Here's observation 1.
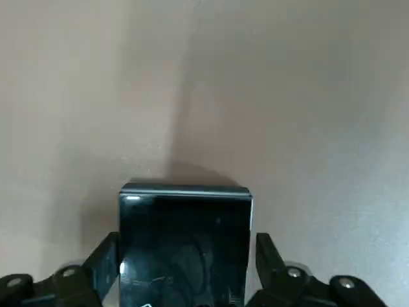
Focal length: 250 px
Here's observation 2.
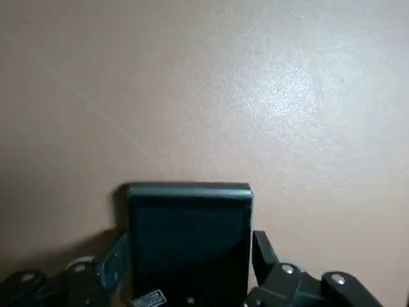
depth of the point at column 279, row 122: 153 millimetres
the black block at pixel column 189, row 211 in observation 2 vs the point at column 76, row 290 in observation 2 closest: The point at column 76, row 290 in observation 2
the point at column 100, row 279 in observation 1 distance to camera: 110 millimetres
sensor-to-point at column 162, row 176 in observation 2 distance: 155 millimetres
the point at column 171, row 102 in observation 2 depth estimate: 150 millimetres
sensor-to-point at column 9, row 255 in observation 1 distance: 147 millimetres
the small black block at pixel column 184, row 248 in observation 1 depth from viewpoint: 135 millimetres
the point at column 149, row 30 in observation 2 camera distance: 144 millimetres
